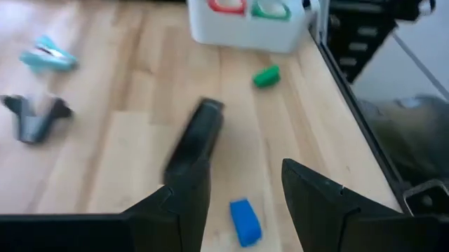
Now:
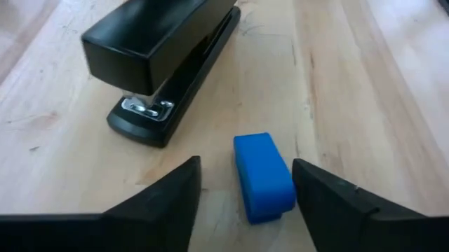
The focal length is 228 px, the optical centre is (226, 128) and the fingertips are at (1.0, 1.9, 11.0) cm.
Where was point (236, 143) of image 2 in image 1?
[231, 206]
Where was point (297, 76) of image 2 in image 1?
[260, 155]
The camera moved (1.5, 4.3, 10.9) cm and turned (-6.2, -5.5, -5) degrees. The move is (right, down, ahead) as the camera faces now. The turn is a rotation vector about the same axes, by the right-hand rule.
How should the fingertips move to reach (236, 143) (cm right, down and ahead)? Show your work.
Match in image 1: (231, 206)
Lens distortion: small
With the camera's turn undone = (231, 206) rotated by (6.2, 5.5, 5) degrees = (247, 181)
Shift in y = 181 - 143 = 38 px
Pixels from centre = 181 - 128 = 53 px
Depth = (focal length · move down - pixels from centre · move ahead) / shift = (228 · 4.3 - 53 · 10.9) / 38 = (980.4 - 577.7) / 38 = 402.7 / 38 = 10.6 cm
Right of the camera = (x - centre x) · depth / focal length = (236 - 226) · 10.6 / 228 = 0.5 cm
Down from the camera = (y - centre y) · depth / focal length = (143 - 128) · 10.6 / 228 = 0.7 cm
Offset = (right, down, depth) - fingertips = (0.5, 0.7, 10.6) - (1.0, 1.9, 11.0) = (-0.5, -1.2, -0.4) cm
Between the fingers? maybe
